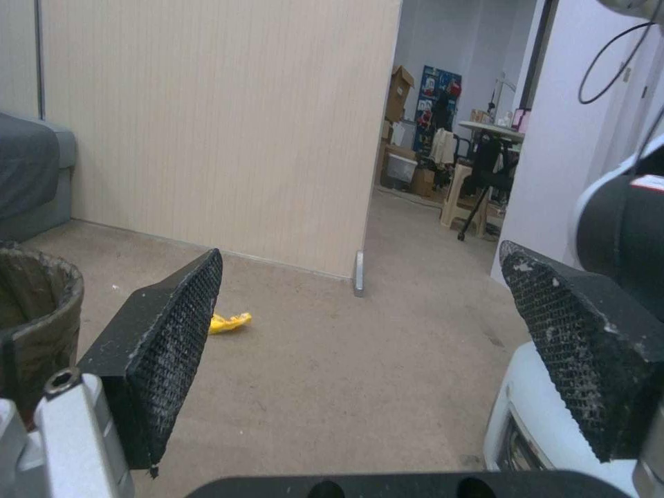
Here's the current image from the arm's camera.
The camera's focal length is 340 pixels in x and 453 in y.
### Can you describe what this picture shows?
A gripper with two dark, textured pads is held above a beige floor in a room with a pale partition wall, with a cluttered work area visible through an opening behind it.

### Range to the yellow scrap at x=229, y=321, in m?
About 0.990m.

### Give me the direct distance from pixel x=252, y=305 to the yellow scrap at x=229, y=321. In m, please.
About 0.174m.

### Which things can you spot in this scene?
I can see two dark gripper pads, a bin with a dark liner, a yellow item on the floor, a pale partition, part of a grey sofa-like seat, cardboard boxes, a table and a chair.

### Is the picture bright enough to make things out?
Yes, it's evenly lit and fairly clear.

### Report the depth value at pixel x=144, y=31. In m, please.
About 1.181m.

